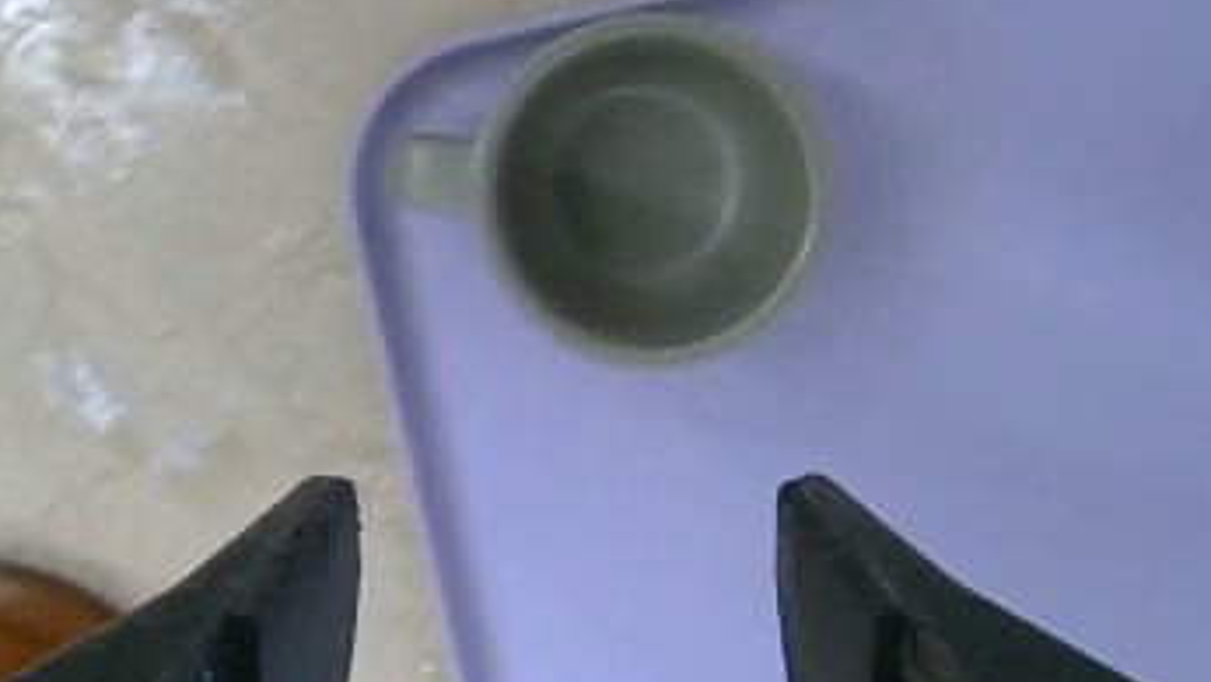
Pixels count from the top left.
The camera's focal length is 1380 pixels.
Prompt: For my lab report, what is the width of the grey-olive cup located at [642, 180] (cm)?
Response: 6.5 centimetres.

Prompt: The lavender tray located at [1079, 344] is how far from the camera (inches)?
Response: 12.4 inches.

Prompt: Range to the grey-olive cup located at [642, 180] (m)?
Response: 0.301 metres.

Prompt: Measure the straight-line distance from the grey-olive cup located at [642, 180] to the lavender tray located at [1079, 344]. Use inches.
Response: 4.3 inches.

